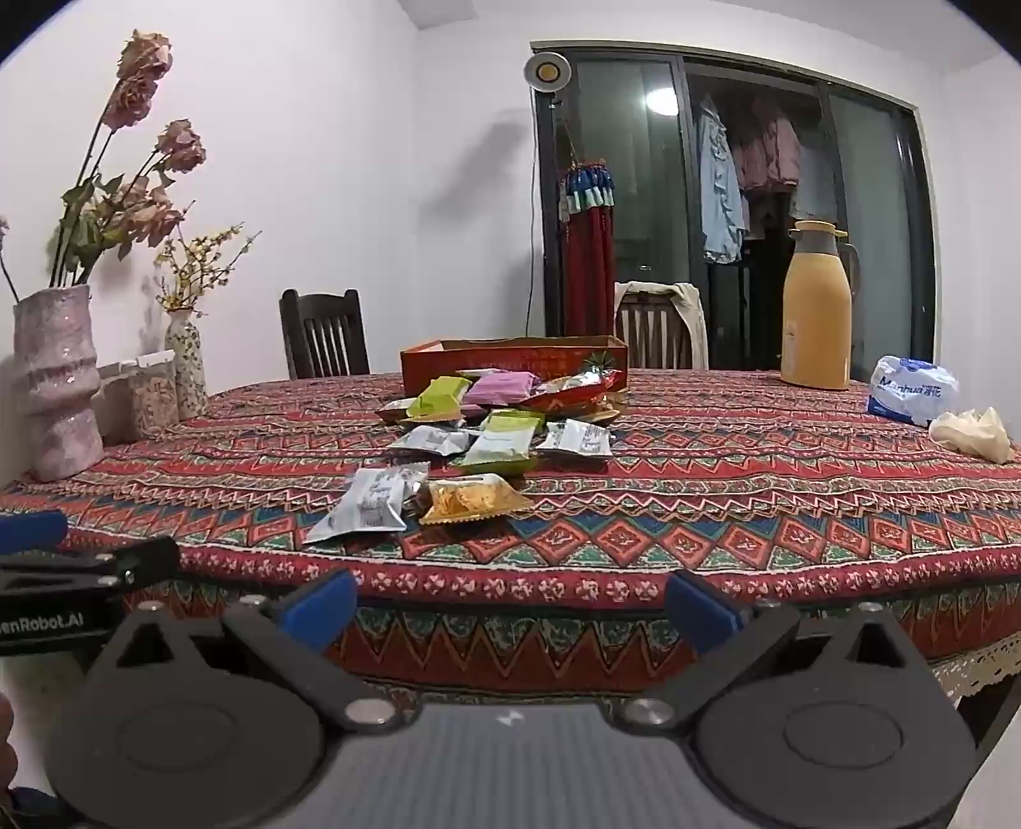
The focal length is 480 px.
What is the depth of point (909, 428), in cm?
44.5
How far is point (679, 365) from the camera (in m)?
1.807
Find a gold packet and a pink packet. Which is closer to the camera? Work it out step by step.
Gold packet: at (473, 501), depth ≈ 27.9 cm
Pink packet: at (501, 386), depth ≈ 52.8 cm
Compare the depths: 27.9 < 52.8
Closer to the camera: gold packet
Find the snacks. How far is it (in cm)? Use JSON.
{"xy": [505, 421], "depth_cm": 43.1}
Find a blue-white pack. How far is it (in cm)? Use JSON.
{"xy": [913, 393], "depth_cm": 45.9}
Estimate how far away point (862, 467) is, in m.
0.330
